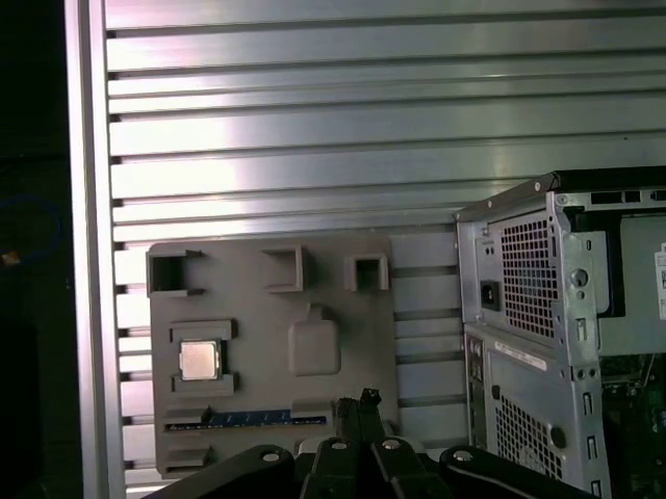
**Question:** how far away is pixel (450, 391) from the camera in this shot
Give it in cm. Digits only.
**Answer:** 38.1

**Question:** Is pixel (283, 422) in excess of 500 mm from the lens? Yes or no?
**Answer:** No.

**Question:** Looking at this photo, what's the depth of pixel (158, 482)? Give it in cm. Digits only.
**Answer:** 36.9

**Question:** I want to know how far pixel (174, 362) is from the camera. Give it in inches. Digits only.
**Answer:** 14.4

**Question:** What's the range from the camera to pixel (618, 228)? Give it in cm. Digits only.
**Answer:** 21.6

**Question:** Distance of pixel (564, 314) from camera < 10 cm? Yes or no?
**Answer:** No.

